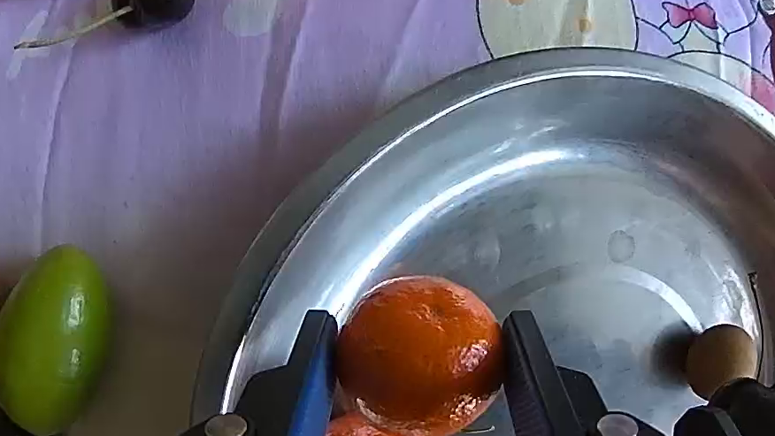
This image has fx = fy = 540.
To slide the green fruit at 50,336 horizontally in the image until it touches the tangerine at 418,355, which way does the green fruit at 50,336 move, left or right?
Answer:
right
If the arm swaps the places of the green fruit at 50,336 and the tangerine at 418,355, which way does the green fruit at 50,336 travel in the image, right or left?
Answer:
right
